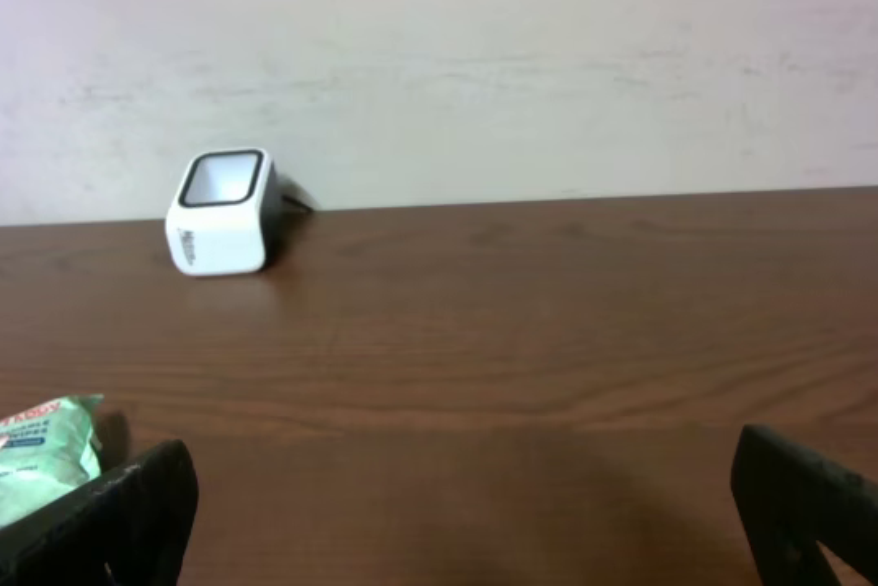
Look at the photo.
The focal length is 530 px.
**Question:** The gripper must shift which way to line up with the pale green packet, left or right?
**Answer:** Left

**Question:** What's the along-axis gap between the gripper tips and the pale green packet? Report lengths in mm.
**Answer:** 137 millimetres

